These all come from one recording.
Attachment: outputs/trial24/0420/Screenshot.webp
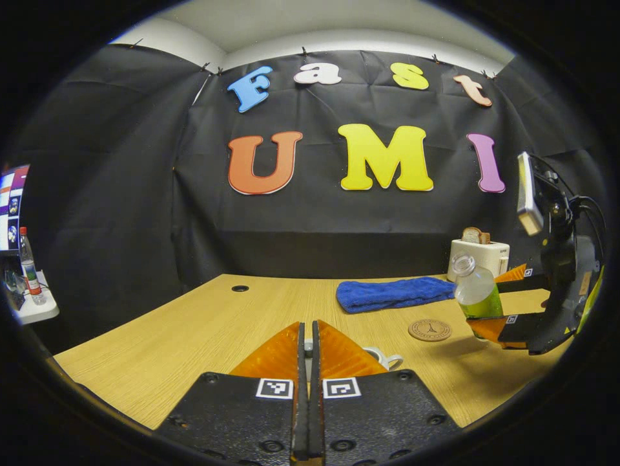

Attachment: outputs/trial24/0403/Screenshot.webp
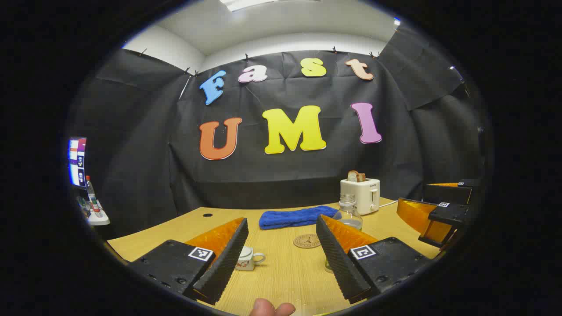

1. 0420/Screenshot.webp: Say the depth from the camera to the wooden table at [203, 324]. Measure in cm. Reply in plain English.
34 centimetres or so.
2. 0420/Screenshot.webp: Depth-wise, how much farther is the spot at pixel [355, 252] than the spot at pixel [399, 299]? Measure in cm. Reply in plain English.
The spot at pixel [355, 252] sits 25 centimetres further back.
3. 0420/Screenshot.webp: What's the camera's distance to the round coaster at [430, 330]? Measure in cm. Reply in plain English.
I'd estimate 30 centimetres.
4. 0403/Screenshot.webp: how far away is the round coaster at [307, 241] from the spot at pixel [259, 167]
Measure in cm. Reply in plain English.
About 50 centimetres.
